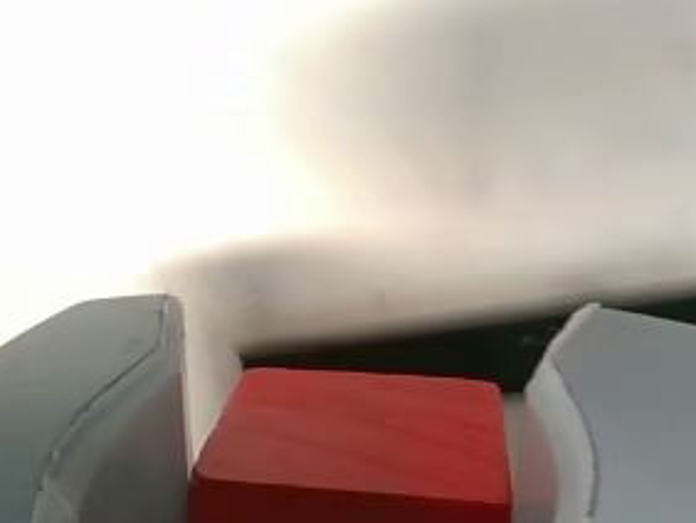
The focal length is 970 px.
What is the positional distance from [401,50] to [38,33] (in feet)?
0.201

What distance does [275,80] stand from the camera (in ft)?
0.553

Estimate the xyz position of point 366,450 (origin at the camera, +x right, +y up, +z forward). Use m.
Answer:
(0.002, -0.025, 0.127)

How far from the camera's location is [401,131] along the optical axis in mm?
172

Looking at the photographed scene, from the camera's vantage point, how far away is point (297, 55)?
0.549 ft

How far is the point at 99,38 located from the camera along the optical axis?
0.166 meters

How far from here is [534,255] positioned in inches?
7.04

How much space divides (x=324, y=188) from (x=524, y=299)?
41mm

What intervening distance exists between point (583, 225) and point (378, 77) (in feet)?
0.144

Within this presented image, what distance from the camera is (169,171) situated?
17.4 cm

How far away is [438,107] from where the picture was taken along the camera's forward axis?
170 mm

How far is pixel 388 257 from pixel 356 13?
42 millimetres

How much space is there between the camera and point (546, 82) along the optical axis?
0.169 meters

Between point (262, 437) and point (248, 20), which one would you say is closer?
point (262, 437)

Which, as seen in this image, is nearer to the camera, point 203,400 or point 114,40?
point 114,40

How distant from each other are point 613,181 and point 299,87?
0.055 meters

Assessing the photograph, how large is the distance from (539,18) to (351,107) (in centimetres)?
3.2

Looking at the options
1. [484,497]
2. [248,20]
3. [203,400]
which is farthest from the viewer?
[203,400]

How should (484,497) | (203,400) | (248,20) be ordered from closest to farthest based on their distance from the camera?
(484,497), (248,20), (203,400)

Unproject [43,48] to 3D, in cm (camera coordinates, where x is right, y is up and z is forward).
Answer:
(-5.3, 3.7, 16.6)

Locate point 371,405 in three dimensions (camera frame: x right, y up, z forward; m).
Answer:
(0.003, -0.021, 0.139)

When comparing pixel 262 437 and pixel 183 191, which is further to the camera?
pixel 183 191

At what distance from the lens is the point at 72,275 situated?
0.180m
